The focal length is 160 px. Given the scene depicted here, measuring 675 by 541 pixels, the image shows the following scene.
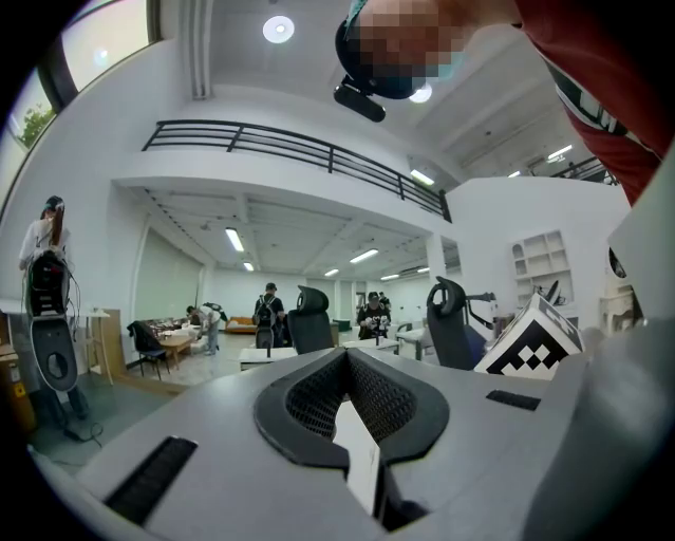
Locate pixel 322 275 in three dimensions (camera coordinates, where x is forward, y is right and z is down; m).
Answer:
(6.890, -0.642, 0.207)

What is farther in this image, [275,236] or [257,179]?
[275,236]

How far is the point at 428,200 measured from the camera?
135.37 inches

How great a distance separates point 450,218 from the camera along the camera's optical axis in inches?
127.72

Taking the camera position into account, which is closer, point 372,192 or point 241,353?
point 241,353

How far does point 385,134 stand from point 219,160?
11.699 ft

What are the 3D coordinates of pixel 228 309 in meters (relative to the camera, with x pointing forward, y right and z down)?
(5.204, -4.032, 1.432)

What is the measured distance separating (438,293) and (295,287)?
5.179 m

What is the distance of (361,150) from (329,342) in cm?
347.4

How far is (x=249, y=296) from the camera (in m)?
5.566

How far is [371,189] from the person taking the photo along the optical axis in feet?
7.317

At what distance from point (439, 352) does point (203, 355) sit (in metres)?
4.170

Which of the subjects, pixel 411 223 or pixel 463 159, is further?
pixel 463 159

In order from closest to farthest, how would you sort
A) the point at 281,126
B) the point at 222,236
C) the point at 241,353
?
1. the point at 241,353
2. the point at 281,126
3. the point at 222,236

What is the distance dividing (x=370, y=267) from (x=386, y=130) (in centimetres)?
462.1

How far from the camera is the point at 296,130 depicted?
2.245m

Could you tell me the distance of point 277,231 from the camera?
325.5 cm

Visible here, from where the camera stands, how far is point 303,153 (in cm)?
209.0

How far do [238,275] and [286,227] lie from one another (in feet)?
12.420

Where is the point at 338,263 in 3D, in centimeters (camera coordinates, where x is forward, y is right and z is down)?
(561.5, 3.8, -24.4)

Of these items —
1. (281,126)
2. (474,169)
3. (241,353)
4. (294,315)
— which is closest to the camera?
(294,315)

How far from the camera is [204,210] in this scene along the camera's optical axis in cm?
230.6

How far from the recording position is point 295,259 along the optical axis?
5071 mm
